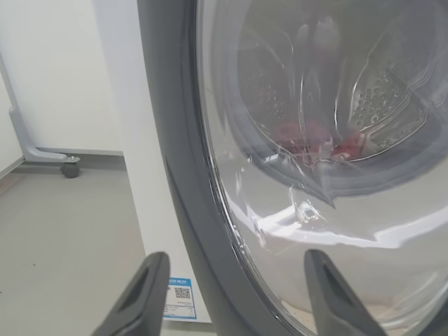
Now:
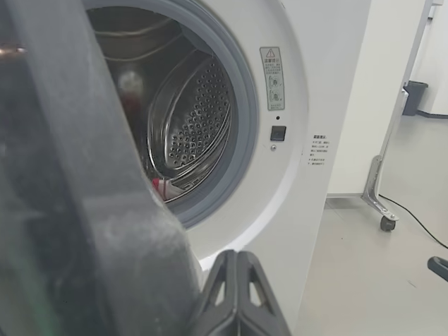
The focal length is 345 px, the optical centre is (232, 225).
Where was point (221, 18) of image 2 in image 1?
out of view
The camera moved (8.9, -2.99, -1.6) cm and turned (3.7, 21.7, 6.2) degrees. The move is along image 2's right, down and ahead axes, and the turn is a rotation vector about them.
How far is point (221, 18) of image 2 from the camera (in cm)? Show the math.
Match in image 1: out of view, so can't triangulate
Depth ≈ 36.2 cm
